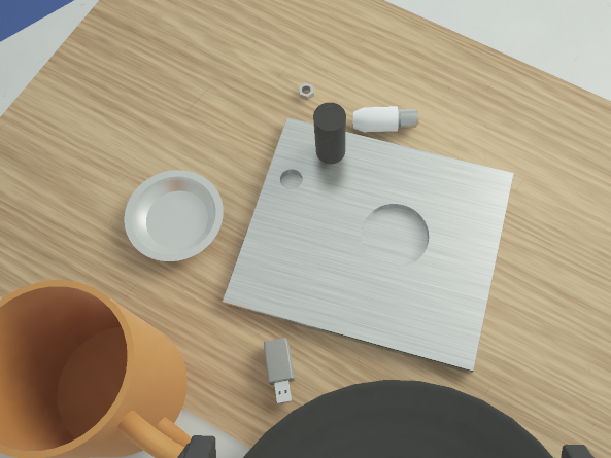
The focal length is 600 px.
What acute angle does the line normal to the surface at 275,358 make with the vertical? 0 deg
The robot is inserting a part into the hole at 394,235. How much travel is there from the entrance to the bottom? 0.006 m
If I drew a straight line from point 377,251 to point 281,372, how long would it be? 0.095 m
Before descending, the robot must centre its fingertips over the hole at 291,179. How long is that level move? 0.176 m
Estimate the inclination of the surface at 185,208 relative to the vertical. 90 deg
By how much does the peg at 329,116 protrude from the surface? 0.042 m
